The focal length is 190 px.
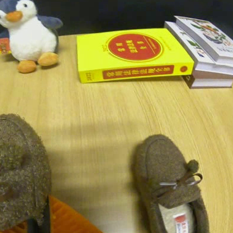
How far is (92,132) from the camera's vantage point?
1.160 ft

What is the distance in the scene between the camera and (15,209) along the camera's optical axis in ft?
0.297

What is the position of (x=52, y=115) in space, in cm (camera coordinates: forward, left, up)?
(36.8, 12.5, 0.3)

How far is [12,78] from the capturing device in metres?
0.423

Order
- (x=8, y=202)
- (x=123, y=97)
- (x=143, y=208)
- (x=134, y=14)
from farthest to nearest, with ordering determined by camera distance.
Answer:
(x=134, y=14), (x=123, y=97), (x=143, y=208), (x=8, y=202)

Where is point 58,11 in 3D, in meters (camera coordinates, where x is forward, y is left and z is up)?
(0.570, 0.163, 0.421)

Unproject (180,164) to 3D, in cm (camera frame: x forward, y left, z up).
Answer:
(27.0, -9.9, -7.5)

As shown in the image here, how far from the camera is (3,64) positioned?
1.495 ft

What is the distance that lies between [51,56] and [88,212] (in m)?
0.391

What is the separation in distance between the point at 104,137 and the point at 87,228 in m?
0.260

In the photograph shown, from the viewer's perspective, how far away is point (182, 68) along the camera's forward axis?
0.430 meters

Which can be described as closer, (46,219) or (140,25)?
(46,219)

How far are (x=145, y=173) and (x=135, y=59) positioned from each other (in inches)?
10.90

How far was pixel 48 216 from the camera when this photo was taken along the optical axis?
101mm

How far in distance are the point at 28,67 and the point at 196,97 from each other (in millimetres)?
412

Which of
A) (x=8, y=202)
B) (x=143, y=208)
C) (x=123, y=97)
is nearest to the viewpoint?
(x=8, y=202)

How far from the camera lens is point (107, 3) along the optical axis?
1.864ft

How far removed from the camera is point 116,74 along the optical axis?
1.381ft

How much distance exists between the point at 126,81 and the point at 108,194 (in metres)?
0.281

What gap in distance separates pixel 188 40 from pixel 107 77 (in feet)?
0.961

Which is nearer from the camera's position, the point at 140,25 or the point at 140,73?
the point at 140,73

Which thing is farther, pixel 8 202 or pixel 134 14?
pixel 134 14

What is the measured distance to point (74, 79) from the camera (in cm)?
43.3
